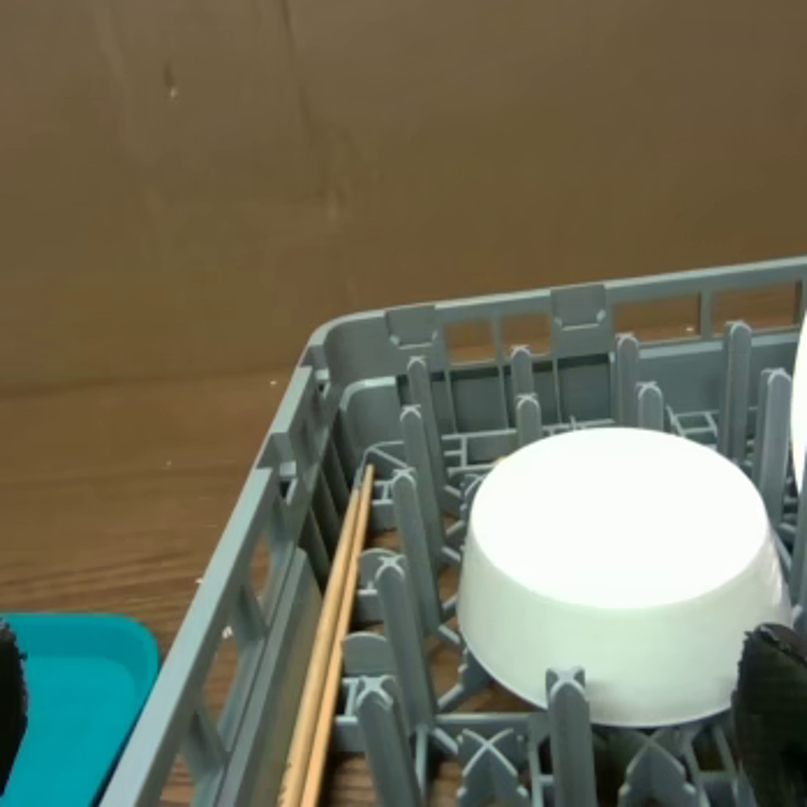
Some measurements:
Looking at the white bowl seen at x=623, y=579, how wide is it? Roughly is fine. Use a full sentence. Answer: To grasp the white bowl seen at x=623, y=579, the gripper must open about 10 cm.
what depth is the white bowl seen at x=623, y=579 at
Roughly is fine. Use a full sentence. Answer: The white bowl seen at x=623, y=579 appears at a camera distance of 23 cm.
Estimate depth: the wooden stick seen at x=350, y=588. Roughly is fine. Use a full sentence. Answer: In this image, the depth of the wooden stick seen at x=350, y=588 is roughly 35 cm.
